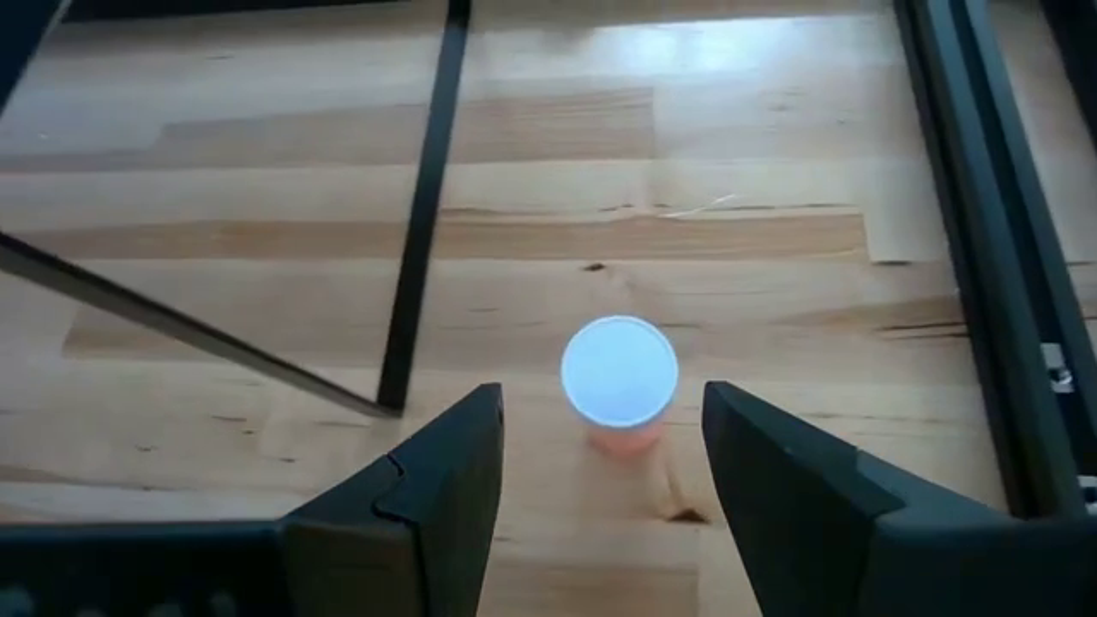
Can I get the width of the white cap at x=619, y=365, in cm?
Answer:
2.6
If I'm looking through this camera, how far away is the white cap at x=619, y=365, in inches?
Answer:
4.9
